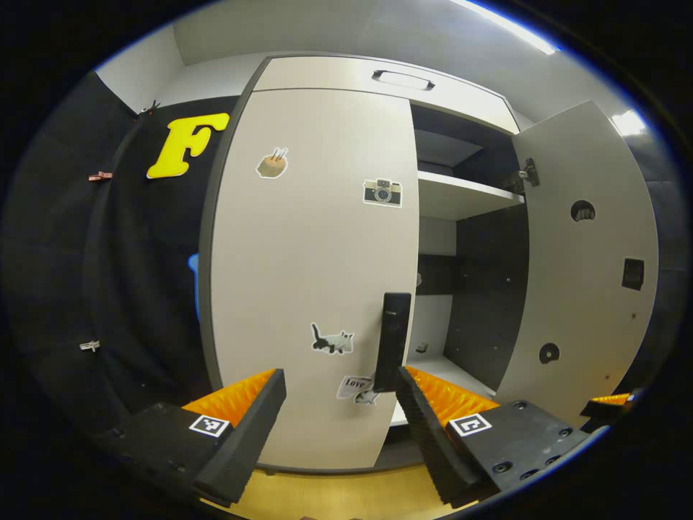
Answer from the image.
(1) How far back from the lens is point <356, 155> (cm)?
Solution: 26.9cm.
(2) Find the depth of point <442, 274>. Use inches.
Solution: 23.2in.
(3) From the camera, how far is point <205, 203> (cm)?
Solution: 24.2cm.
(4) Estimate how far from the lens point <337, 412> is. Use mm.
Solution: 266mm.
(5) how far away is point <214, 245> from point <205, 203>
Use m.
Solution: 0.065m.
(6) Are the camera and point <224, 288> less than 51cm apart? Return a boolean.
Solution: True
